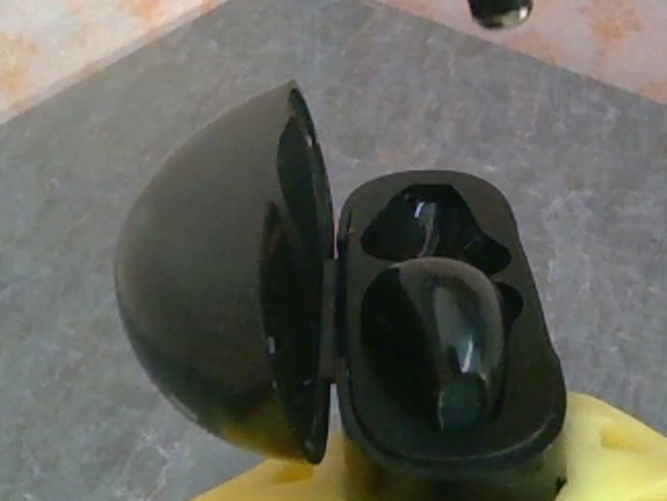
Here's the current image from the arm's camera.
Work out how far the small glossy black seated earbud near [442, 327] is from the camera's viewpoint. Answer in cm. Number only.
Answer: 6.7
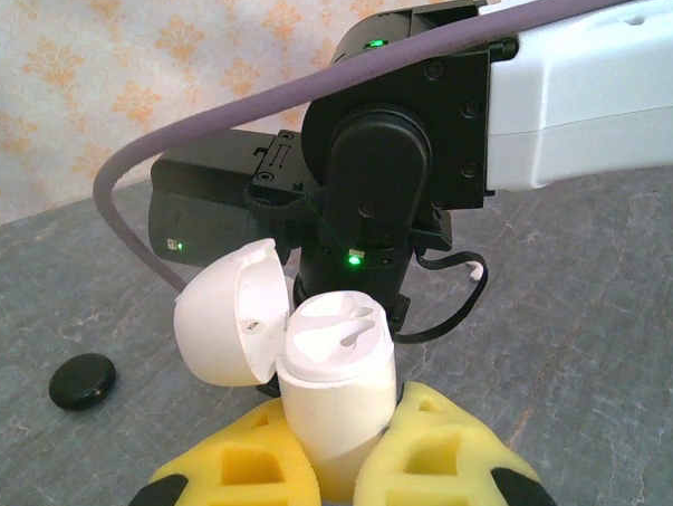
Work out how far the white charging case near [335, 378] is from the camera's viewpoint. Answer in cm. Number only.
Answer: 6.8
